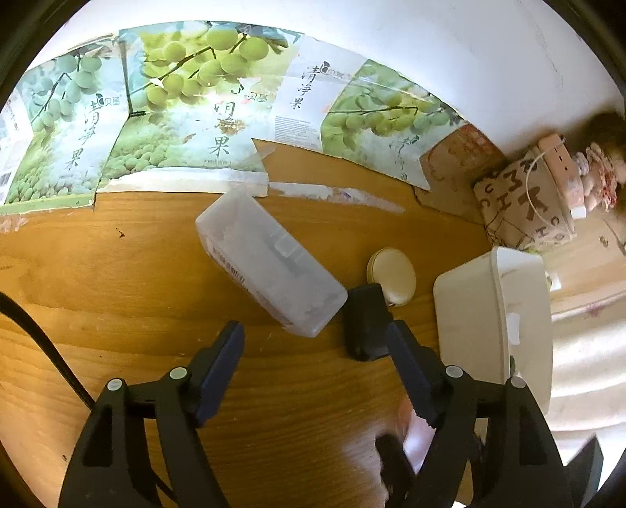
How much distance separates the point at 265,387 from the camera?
14.7 cm

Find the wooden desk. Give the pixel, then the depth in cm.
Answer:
(117, 313), 12.0 cm

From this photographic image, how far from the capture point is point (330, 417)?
0.157 meters

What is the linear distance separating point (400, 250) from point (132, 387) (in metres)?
0.238

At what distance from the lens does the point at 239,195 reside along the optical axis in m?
0.122

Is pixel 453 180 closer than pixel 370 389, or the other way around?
pixel 370 389

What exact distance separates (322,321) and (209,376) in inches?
2.65

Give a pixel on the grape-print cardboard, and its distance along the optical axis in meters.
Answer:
(188,117), 0.177 meters

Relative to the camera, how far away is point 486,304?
166mm

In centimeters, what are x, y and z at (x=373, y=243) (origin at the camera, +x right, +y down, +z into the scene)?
(5.5, -1.6, 22.0)

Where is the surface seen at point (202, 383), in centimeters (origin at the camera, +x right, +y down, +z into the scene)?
(-3.8, 4.1, 6.7)

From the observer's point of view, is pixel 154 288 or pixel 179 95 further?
pixel 179 95

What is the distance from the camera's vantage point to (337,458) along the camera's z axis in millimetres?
147

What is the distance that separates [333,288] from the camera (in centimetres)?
12.9

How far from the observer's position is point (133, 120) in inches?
6.01

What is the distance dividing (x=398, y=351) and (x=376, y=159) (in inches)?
9.07

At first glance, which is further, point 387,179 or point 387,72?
point 387,179

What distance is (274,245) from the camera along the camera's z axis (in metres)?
0.123

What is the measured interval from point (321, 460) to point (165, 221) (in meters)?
0.219
